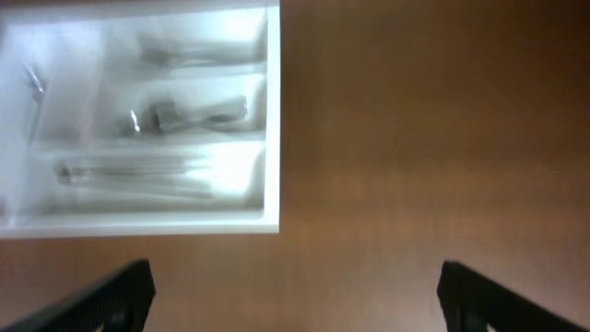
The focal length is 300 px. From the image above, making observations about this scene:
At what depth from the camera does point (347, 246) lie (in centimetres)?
39.4

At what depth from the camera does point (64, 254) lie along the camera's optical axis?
0.420 m

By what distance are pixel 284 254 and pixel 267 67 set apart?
27.0 cm

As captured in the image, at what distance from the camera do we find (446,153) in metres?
0.428

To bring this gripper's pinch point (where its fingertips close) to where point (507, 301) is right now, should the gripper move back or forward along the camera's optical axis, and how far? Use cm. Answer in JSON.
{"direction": "back", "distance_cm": 2.8}

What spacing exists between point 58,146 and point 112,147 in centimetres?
9.9

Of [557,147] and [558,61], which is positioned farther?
[558,61]

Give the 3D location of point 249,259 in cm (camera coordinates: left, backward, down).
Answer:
(5.7, -39.8, 12.6)

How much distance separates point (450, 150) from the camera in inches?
16.88

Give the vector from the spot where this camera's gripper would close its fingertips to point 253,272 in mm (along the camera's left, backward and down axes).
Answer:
(51, -297, 107)

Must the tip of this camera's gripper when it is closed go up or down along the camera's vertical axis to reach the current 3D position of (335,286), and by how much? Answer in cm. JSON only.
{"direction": "down", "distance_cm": 11.9}

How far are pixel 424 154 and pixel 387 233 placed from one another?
129mm

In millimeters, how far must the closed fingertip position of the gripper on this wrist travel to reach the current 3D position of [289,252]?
313

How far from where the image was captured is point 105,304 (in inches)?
2.86

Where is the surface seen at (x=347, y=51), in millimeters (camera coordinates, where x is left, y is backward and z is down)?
(-92, -503, -192)

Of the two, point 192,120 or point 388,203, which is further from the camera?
point 192,120

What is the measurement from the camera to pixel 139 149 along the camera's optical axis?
17.38 inches

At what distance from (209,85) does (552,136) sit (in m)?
0.520

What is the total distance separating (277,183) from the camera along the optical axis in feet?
1.252

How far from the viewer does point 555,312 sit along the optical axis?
13.80 inches

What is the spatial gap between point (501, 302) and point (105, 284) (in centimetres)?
9.4

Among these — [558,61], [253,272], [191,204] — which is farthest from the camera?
[558,61]

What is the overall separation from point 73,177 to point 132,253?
6.30 inches

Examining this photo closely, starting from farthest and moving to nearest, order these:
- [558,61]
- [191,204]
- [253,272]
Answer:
[558,61]
[191,204]
[253,272]

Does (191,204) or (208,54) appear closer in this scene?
(191,204)

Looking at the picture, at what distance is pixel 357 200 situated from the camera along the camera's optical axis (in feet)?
1.359

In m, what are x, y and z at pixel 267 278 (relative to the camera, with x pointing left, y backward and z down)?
(0.032, -0.388, 0.148)
